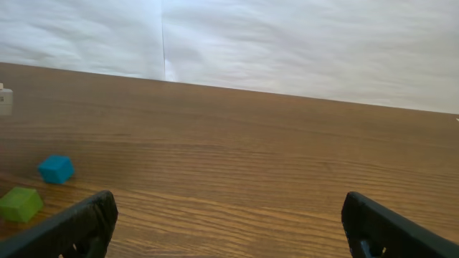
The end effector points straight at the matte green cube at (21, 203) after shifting 228 mm to the left and 116 mm down.
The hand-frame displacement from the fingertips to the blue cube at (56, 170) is 229 mm to the left, 117 mm down and 167 mm forward.
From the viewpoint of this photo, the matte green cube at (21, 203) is 255 mm away.
